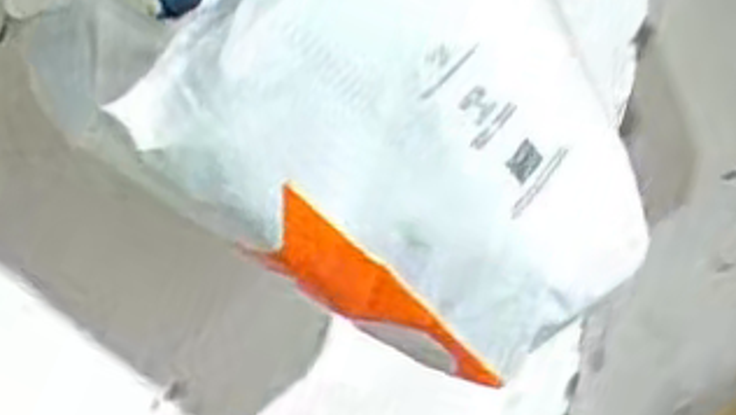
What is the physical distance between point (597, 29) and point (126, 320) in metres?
0.42

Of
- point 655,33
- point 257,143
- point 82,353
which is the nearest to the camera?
point 257,143

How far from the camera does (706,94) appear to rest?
1134mm

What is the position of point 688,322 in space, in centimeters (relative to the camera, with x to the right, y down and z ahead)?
(24.3, 8.8, 105.4)

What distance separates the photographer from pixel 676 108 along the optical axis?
44.63 inches

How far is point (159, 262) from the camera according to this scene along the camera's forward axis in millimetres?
790

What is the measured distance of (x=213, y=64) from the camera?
58.1cm

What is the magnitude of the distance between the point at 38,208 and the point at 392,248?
19.7 centimetres

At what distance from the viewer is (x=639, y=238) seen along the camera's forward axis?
70.4cm

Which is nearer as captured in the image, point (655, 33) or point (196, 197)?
point (196, 197)

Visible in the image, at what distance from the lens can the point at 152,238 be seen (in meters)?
0.77

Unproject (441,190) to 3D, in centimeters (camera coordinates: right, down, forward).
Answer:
(3.4, -0.8, 64.8)

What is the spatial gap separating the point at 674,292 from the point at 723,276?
3.8 cm

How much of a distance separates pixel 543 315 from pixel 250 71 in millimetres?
211

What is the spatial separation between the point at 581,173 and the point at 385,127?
3.99 inches

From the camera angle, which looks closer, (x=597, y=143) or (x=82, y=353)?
(x=597, y=143)

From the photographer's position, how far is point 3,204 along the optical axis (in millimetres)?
739

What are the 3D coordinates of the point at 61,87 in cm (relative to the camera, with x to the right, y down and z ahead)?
(-13.6, -5.3, 63.1)

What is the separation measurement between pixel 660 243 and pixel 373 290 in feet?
1.19

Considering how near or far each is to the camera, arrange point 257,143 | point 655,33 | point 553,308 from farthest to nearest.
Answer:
point 655,33
point 553,308
point 257,143

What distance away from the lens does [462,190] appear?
651 millimetres

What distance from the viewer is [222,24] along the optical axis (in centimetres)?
56.3

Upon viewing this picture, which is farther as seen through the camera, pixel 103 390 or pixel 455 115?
pixel 103 390
